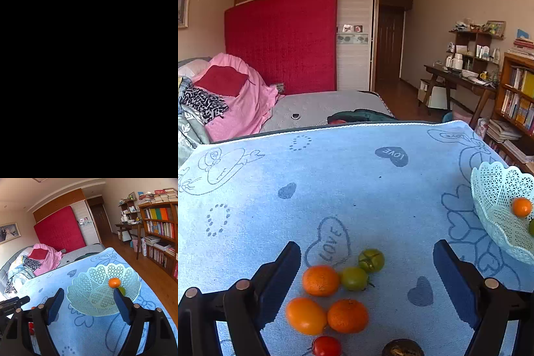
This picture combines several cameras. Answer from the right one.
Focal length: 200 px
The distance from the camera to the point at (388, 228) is 26.3 cm.
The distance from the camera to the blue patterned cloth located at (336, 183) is 33.2 cm.
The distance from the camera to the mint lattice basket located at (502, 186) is 29.2 cm.
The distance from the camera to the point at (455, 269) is 7.6 cm.
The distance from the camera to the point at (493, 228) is 18.0 cm.
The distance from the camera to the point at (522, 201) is 24.8 cm.
